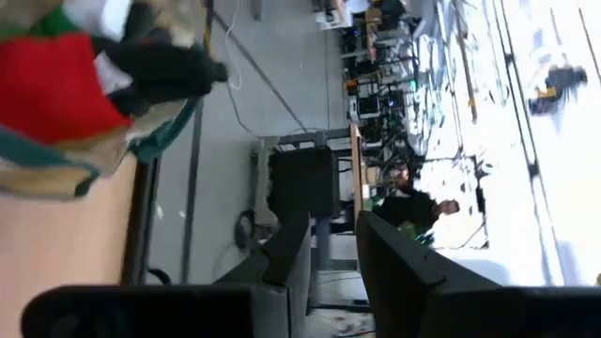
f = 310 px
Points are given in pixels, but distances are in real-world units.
### Based on this photo, what's the distance between pixel (215, 265) and pixel (549, 90)? Roughly is fine.
12 feet

### What depth does the camera see pixel (549, 90) at? Roughly is fine.
11 feet

### For this image, determine the depth of pixel (164, 200). Roughly is fine.
5 feet

### Please compare pixel (466, 164) and pixel (215, 265) and say which is nearer to the camera.
pixel (215, 265)

